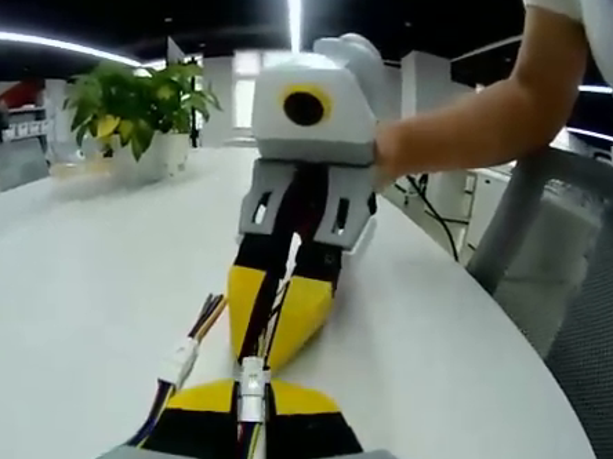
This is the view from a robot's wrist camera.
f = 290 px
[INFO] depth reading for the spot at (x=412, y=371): 6.1 in.
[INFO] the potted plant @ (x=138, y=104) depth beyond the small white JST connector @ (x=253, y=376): 15.6 in.
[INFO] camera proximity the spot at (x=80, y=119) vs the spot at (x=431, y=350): The spot at (x=431, y=350).
